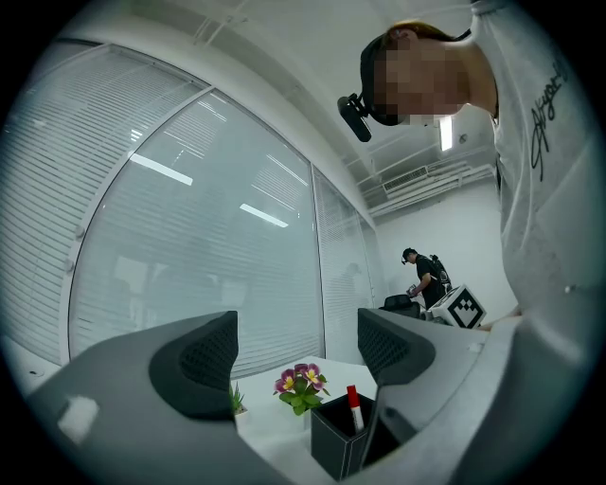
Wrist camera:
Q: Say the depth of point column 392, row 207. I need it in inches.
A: 105.0 inches
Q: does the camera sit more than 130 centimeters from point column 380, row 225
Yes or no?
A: Yes
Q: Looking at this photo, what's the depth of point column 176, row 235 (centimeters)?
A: 38.2 centimeters
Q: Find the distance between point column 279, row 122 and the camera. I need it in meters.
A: 1.110 meters
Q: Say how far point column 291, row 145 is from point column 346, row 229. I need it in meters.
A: 1.015 meters
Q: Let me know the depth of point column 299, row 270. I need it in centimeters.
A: 78.8 centimeters
